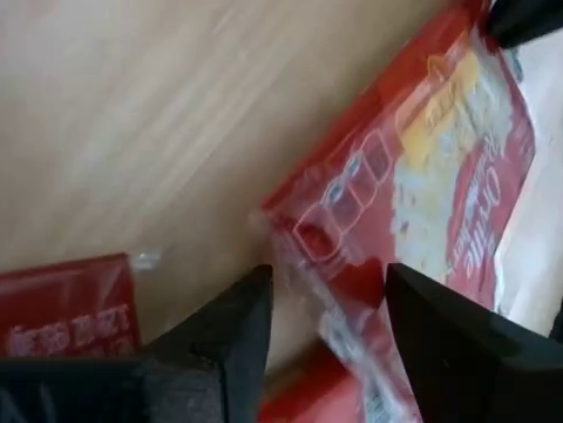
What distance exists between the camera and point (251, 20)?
0.291 ft

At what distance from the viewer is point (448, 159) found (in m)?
0.141

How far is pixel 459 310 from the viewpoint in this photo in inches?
2.89

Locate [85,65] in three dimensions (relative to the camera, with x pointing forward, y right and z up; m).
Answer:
(0.069, -0.035, 0.026)

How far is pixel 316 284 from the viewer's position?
0.105 m

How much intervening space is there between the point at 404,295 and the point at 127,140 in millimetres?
71

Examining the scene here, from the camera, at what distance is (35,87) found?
65mm

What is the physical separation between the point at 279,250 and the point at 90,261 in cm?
4.6

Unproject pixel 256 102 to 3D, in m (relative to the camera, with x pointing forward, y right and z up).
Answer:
(0.093, -0.006, 0.027)

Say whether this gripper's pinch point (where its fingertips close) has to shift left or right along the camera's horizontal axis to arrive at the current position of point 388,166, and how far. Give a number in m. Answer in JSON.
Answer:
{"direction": "right", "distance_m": 0.020}

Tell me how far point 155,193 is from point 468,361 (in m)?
0.068

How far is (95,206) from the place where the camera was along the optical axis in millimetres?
74

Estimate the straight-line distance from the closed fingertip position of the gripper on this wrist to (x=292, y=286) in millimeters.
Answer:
11

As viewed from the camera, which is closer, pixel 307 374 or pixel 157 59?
pixel 157 59

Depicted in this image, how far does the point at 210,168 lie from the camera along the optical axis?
3.47 inches

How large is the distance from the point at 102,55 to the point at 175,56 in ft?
0.047

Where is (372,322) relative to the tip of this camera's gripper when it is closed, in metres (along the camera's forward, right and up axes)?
(0.007, 0.014, -0.015)

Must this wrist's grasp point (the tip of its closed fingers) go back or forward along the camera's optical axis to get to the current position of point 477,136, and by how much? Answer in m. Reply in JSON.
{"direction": "forward", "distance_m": 0.047}

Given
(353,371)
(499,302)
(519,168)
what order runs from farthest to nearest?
1. (499,302)
2. (519,168)
3. (353,371)

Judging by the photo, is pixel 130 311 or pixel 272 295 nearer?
pixel 130 311

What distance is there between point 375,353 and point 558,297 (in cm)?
29.8

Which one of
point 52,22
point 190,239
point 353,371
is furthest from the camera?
point 353,371

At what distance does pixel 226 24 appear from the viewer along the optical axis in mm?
85

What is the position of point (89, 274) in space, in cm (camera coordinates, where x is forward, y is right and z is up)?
(7.5, -3.7, -1.2)

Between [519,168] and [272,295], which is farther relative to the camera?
[519,168]

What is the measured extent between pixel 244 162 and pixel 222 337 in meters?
0.044

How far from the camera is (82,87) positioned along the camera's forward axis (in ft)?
0.227
